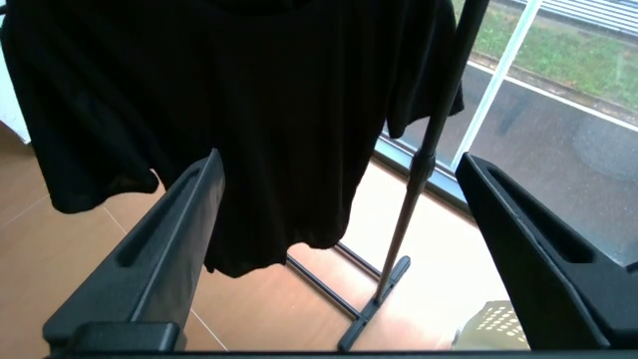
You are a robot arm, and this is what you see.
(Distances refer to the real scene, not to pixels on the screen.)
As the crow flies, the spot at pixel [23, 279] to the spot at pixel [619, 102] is 198 centimetres.
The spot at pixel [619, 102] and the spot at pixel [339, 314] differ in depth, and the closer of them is the spot at pixel [619, 102].
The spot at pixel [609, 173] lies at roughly 97 centimetres from the camera.
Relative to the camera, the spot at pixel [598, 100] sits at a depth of 84 centimetres.
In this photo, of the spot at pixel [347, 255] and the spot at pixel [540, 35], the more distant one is the spot at pixel [347, 255].
